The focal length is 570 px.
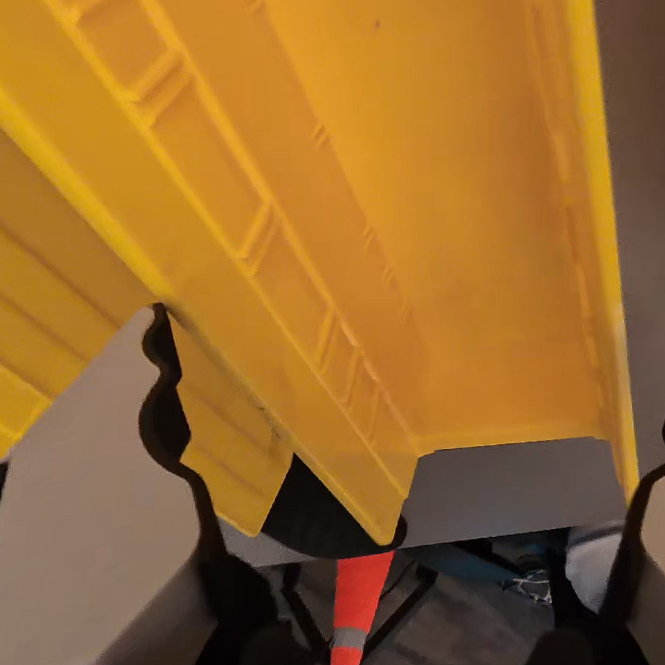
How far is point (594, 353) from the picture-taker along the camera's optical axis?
0.19 metres

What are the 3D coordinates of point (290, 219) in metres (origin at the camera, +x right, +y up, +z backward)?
(-0.011, 0.037, -0.188)

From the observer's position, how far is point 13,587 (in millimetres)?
74

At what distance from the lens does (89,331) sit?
0.27 metres

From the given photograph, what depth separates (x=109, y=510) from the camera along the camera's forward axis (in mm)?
82

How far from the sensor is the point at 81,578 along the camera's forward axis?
0.07 meters

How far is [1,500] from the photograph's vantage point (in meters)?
0.09

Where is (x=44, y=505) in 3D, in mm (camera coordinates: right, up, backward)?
(-37, -23, -85)

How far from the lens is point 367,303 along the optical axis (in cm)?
22.7

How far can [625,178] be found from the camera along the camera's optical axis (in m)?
0.22

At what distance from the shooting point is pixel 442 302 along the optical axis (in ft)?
0.83

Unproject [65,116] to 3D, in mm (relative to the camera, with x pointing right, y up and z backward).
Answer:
(-51, 43, -124)
